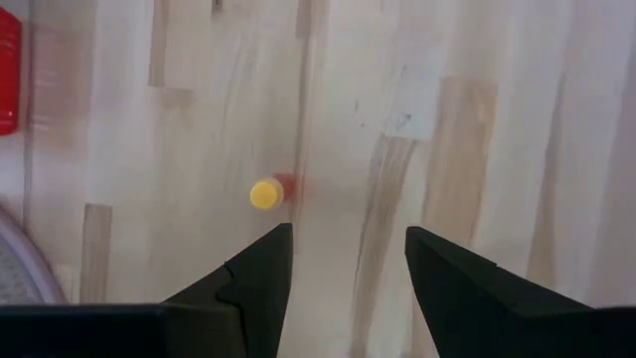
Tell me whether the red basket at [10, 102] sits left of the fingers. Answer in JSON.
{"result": true}
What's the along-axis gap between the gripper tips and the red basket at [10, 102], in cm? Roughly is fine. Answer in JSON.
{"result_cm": 15}
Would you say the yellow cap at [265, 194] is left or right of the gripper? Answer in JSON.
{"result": "left"}
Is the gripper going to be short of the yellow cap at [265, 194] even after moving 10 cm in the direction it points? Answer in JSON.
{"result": false}
